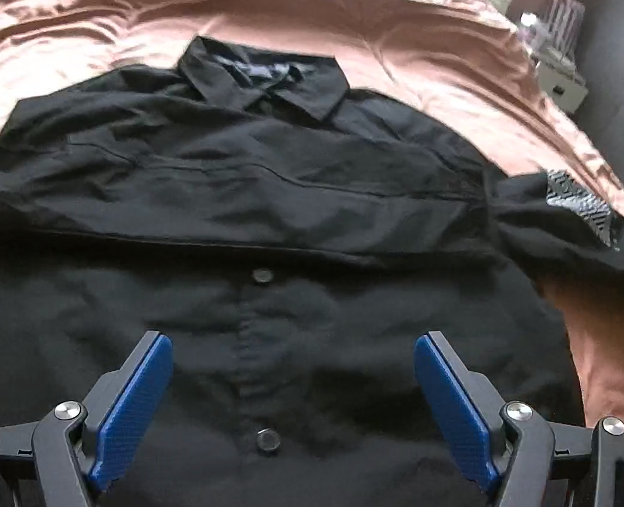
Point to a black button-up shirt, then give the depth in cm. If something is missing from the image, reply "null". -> [227, 238], 23 centimeters
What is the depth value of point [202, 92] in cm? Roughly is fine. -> roughly 32 centimeters
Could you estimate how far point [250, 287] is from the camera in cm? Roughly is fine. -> roughly 23 centimeters
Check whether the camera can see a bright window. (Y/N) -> N
